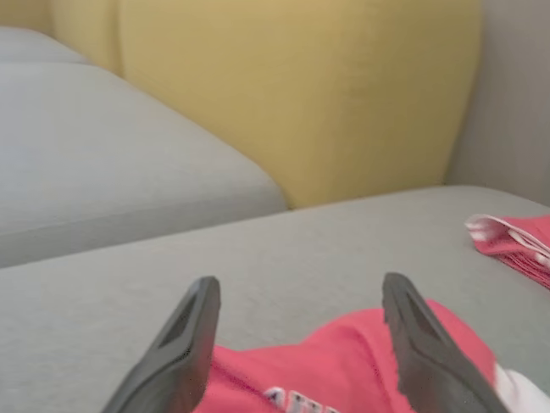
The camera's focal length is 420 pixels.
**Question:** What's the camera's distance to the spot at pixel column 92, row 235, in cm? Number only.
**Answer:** 50.6

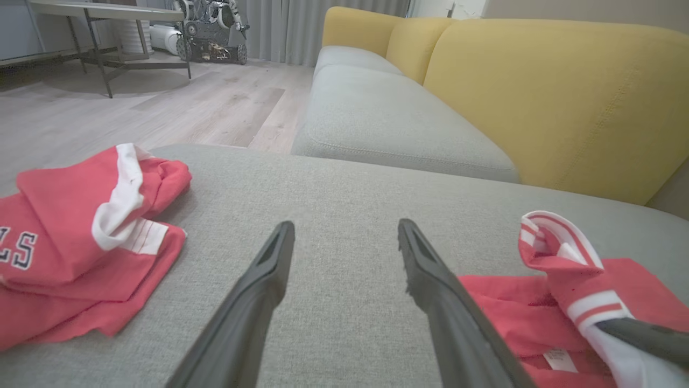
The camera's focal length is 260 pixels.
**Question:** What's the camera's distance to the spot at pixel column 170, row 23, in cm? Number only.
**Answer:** 265.1

